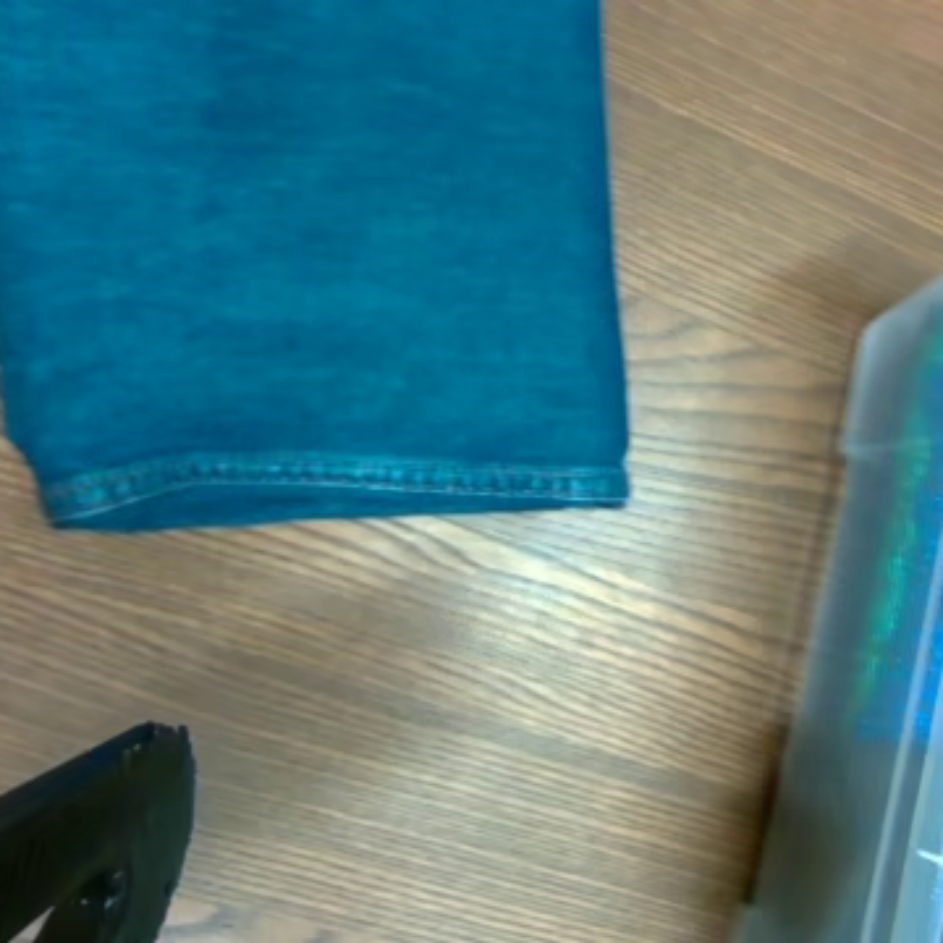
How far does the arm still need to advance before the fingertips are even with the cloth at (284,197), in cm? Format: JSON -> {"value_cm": 23}
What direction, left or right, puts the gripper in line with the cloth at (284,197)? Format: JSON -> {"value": "left"}
